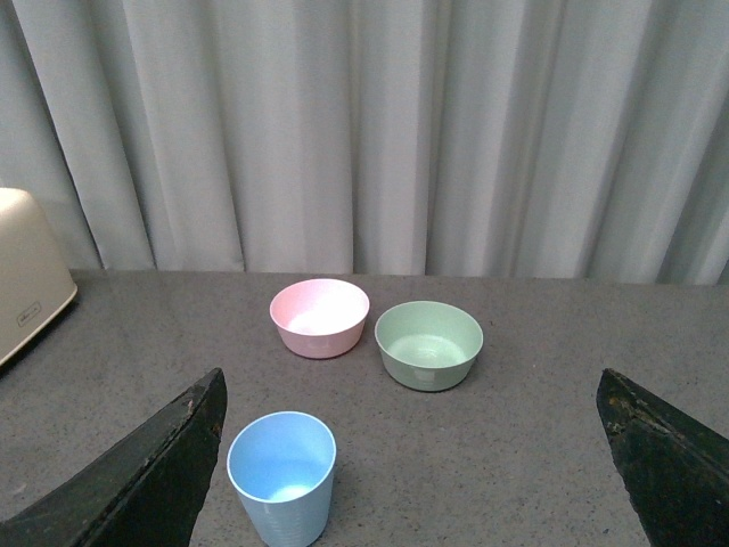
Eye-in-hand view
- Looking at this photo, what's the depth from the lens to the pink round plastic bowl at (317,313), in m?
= 0.601
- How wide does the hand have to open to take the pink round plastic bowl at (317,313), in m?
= 0.113
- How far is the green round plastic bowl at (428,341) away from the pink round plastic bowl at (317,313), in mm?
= 152
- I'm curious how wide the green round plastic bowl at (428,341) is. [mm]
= 113
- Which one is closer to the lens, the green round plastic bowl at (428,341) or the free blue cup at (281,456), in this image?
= free blue cup
